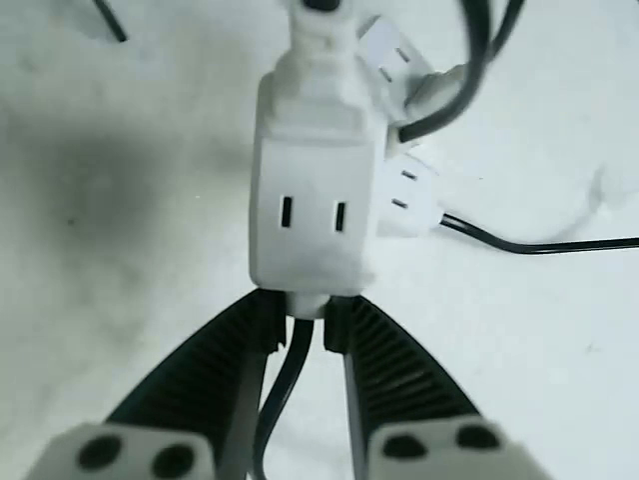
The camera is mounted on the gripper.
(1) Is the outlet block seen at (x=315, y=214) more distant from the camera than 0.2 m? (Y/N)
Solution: N
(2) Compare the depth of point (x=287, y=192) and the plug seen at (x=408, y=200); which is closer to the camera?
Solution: point (x=287, y=192)
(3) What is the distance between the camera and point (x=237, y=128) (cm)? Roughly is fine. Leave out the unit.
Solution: 17
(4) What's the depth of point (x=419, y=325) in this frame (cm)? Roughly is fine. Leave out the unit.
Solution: 20
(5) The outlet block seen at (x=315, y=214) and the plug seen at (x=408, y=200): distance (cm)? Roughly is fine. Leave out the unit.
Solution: 8
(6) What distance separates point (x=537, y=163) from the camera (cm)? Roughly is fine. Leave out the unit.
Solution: 24
